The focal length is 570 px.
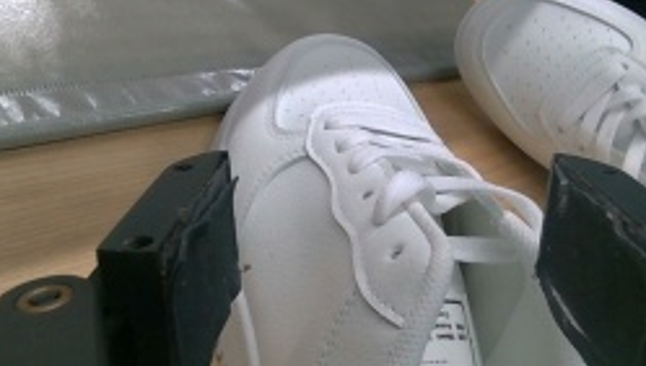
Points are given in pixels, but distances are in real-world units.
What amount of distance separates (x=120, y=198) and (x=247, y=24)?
15.4cm

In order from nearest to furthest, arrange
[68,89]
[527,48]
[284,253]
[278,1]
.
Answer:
[284,253], [68,89], [527,48], [278,1]

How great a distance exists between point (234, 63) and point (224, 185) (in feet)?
0.750

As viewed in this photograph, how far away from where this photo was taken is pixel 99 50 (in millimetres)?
285

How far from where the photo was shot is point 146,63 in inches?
11.44

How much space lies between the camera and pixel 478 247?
17.7 cm

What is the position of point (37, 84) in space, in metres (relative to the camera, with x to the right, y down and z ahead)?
(-0.125, -0.043, 0.257)

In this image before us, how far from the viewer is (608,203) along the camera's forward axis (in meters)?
0.085

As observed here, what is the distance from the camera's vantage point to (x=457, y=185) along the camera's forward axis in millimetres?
177

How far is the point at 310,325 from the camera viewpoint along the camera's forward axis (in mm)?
151

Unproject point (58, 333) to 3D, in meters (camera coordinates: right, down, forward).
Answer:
(-0.031, 0.018, 0.068)

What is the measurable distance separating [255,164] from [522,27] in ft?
0.631

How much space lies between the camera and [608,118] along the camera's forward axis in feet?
0.942

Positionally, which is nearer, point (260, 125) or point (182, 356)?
point (182, 356)

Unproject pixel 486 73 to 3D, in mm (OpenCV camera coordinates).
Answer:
(96, -64, 328)

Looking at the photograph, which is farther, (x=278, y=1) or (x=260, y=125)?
(x=278, y=1)

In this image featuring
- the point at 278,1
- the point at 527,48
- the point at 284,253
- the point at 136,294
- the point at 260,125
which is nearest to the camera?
the point at 136,294

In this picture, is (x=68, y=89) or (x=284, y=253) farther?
(x=68, y=89)

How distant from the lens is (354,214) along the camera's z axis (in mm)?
159

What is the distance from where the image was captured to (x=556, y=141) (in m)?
0.312

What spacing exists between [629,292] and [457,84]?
0.336 m

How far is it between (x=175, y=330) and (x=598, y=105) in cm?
27.6

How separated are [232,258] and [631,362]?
0.067m
